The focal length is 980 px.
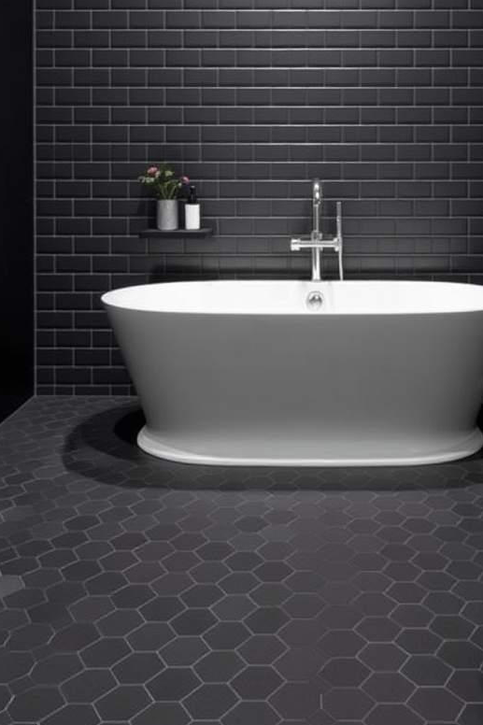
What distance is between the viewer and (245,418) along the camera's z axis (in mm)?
4066

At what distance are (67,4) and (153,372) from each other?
2178 millimetres

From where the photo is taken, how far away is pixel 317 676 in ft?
8.16

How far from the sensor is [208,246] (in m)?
5.09

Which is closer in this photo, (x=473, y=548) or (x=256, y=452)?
(x=473, y=548)

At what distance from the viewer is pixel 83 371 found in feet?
17.3

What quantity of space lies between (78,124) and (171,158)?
1.71 ft

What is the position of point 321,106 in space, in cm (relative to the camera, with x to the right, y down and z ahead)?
(41, -132, 493)

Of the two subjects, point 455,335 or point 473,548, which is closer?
point 473,548

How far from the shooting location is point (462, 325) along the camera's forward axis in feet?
12.6

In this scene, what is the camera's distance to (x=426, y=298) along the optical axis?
477 centimetres

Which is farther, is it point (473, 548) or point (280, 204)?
point (280, 204)

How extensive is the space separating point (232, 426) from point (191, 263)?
1308mm

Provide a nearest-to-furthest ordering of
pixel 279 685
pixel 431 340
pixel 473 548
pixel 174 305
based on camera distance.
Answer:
pixel 279 685
pixel 473 548
pixel 431 340
pixel 174 305

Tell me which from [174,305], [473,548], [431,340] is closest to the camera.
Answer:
[473,548]

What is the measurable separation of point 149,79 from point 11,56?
2.31 feet

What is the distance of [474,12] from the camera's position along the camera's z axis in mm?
4798

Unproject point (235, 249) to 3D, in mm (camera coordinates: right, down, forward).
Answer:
(-29, -588, 5089)

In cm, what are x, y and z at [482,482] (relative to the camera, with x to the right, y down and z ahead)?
(94, 46, 383)

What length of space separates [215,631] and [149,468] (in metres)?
1.44

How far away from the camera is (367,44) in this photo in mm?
4854

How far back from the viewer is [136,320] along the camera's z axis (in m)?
3.97

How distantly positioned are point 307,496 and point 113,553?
81 cm
